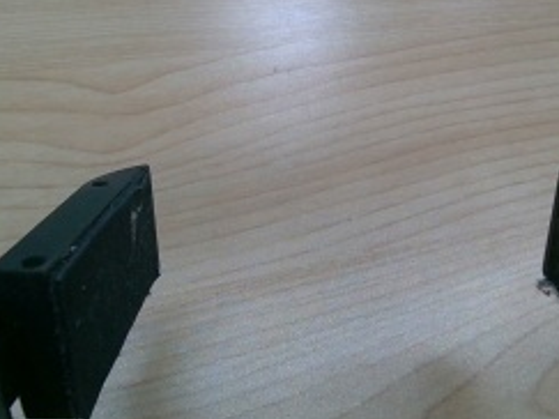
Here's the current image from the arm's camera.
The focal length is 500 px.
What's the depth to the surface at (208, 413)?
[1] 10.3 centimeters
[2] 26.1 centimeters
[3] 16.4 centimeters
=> 1
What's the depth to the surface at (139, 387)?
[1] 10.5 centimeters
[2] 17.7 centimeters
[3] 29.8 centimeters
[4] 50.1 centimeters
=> 1
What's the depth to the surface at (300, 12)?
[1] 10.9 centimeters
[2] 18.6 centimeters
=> 2
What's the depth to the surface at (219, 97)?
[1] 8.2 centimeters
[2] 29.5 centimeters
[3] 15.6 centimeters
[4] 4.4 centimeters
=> 3
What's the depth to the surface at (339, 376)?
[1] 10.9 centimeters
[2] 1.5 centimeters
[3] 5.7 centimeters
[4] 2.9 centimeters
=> 1
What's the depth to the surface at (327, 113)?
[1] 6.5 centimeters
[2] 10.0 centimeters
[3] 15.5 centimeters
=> 3
